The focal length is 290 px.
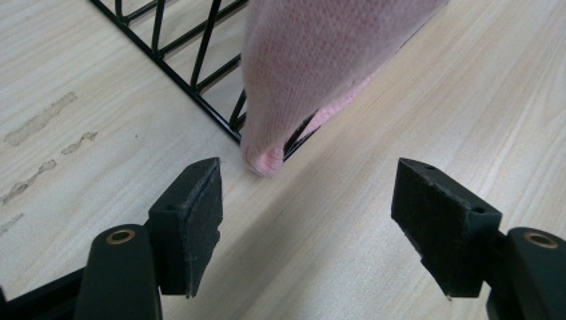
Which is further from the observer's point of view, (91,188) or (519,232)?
(91,188)

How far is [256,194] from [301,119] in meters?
0.07

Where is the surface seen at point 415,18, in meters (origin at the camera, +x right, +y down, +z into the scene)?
(0.031, -0.034, 0.068)

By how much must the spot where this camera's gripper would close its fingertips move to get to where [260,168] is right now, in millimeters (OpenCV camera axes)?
(-21, -3, 29)

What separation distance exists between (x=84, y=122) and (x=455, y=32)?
0.25 metres

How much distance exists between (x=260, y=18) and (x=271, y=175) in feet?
0.28

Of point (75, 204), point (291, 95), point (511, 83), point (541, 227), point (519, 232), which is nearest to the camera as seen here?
point (519, 232)

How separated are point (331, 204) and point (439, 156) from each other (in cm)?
7.6

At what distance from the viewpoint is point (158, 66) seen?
0.559 ft

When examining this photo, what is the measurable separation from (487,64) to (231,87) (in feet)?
0.59

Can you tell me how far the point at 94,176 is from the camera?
146 millimetres

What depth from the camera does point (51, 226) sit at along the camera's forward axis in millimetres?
137

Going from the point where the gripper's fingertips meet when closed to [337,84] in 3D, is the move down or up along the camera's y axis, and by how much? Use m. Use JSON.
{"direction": "up", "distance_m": 0.029}

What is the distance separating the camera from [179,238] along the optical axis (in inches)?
2.73

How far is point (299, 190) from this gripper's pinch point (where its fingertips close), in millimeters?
46

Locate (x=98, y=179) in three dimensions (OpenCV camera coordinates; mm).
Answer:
(-94, 10, 146)

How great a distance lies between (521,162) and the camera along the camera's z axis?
18.2cm

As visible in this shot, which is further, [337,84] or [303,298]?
[303,298]

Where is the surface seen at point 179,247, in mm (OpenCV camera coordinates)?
(-25, 21, 70)

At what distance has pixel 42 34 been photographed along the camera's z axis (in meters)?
0.17

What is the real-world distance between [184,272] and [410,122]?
0.16 meters

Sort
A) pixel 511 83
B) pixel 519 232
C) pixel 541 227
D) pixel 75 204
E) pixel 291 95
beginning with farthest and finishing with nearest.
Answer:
1. pixel 511 83
2. pixel 541 227
3. pixel 75 204
4. pixel 291 95
5. pixel 519 232

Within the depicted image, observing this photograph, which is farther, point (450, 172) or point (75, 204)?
point (450, 172)

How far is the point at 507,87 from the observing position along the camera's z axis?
7.87 inches

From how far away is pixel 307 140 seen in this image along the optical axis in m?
0.17

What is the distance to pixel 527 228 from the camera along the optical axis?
0.215ft

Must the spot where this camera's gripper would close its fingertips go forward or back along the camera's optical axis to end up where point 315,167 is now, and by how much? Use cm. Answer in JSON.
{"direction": "forward", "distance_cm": 5.0}
